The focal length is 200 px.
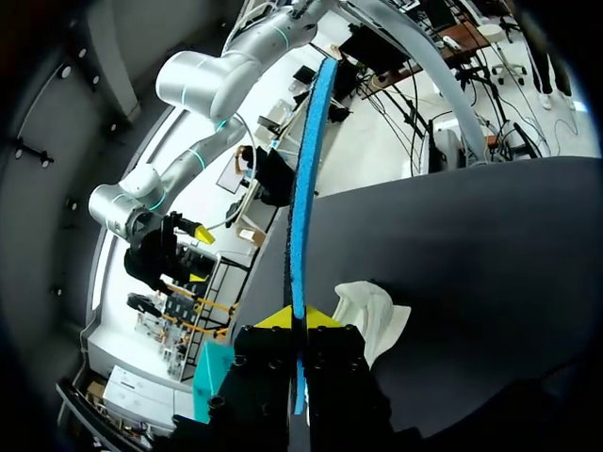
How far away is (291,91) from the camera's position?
3.399m

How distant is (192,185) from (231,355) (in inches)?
112.52

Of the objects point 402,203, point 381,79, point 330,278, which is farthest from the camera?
point 381,79

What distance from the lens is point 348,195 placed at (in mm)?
567

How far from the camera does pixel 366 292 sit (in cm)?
24.9

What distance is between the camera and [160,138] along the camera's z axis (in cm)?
230.3

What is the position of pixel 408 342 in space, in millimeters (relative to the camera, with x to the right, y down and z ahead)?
(164, 169, 234)

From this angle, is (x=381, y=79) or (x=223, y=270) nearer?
(x=381, y=79)

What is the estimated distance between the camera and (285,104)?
132.31 inches

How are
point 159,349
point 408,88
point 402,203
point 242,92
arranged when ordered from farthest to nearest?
point 159,349
point 408,88
point 402,203
point 242,92

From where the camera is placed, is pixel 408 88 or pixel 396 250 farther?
pixel 408 88

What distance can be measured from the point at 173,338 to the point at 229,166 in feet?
10.201

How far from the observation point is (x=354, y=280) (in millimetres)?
399

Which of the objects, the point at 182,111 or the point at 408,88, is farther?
the point at 182,111

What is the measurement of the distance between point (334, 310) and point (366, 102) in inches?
132.34

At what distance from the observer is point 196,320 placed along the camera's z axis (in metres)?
2.383

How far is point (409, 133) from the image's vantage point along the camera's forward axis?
1.556 m

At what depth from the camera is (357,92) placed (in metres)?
3.044

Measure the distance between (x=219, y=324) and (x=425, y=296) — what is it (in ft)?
11.895

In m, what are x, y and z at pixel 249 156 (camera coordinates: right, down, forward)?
(-0.567, -0.828, 2.072)

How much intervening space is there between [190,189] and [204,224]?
609 millimetres

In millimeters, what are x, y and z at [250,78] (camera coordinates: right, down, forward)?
(-91, -279, 279)

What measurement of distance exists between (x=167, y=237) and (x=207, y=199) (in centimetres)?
286.9
